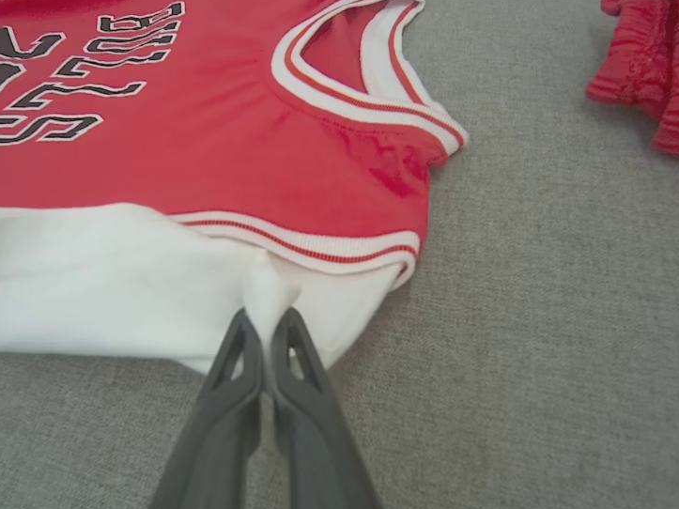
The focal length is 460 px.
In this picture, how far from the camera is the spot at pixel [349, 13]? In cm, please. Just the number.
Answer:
25.0
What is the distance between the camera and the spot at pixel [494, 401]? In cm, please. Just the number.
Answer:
12.9
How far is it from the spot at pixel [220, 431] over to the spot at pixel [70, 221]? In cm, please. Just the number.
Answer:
8.5
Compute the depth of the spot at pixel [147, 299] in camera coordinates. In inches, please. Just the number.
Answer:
4.7
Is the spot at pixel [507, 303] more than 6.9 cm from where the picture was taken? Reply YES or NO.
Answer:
YES.
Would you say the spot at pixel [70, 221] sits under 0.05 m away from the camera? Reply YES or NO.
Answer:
NO.
